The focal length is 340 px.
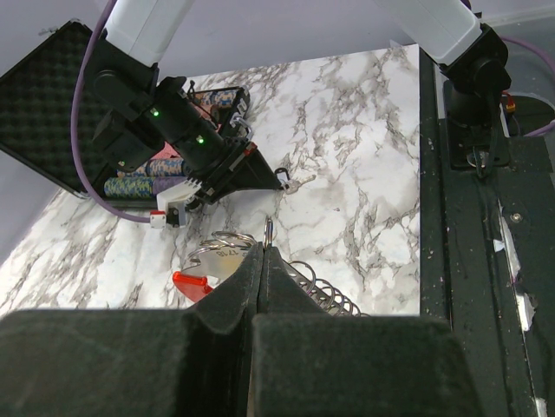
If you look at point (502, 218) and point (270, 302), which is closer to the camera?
point (270, 302)

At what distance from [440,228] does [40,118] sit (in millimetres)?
650

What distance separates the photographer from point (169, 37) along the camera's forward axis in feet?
1.106

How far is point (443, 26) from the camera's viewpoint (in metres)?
0.364

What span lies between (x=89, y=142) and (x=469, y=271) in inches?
25.43

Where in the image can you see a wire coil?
(327, 292)

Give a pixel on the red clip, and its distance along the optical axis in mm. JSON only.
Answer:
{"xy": [192, 283], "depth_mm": 186}

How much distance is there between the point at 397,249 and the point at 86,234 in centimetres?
51.9

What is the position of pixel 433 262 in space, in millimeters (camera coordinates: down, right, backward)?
(58, 179, -394)

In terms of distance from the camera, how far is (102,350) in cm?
3.1

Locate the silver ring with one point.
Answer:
(218, 243)

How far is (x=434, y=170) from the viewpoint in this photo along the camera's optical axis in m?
0.473

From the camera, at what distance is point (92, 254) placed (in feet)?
1.839

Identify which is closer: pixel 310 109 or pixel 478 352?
pixel 478 352

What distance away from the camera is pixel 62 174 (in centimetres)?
57.5

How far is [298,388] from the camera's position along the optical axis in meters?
0.029

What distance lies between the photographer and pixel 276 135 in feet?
2.016

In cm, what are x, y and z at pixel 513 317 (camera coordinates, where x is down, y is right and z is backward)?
(10.4, 23.3, -33.4)

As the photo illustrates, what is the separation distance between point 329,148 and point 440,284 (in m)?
0.276

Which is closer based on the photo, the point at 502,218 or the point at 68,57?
the point at 502,218
